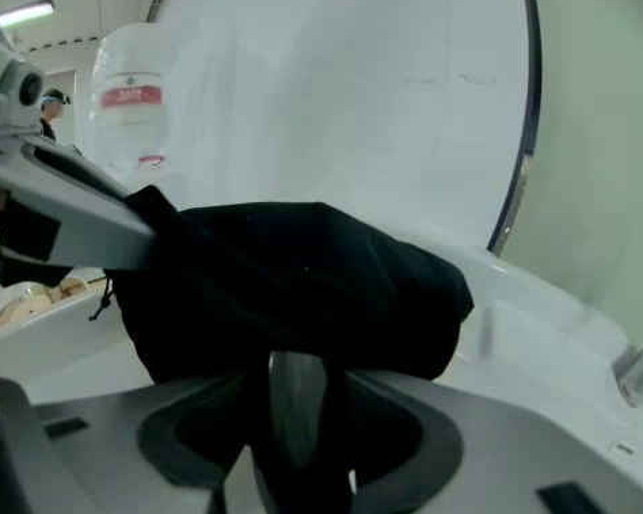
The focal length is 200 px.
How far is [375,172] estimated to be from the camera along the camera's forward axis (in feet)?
0.942

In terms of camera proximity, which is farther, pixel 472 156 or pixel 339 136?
pixel 339 136

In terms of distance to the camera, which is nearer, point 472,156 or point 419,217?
point 472,156

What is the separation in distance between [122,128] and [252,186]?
0.462m

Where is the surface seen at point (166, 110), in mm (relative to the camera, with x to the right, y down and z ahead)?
(-484, -486, 471)

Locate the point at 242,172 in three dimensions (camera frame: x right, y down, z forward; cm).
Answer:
(-21.5, -23.6, 52.0)

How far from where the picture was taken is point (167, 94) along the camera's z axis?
45.0cm

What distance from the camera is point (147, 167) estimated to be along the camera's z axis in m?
0.488

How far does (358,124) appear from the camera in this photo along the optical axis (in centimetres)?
28.0

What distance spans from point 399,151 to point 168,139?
71.2cm

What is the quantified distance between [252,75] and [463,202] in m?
0.532

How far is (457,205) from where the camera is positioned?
0.228 m

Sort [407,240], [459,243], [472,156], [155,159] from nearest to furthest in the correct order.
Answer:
[472,156] → [459,243] → [407,240] → [155,159]

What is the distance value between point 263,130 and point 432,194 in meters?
0.385

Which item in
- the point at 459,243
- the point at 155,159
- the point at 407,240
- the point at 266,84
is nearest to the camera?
the point at 459,243

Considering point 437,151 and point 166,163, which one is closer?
point 437,151

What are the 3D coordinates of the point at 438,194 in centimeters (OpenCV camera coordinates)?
(14.8, -7.8, 24.0)

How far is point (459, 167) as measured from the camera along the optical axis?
0.214 m

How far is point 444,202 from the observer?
0.238 m

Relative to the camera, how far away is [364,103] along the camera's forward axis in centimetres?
26.3

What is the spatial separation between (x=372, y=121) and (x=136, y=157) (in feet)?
2.232

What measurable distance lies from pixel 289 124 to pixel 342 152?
146 millimetres

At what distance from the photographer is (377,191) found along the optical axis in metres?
0.293
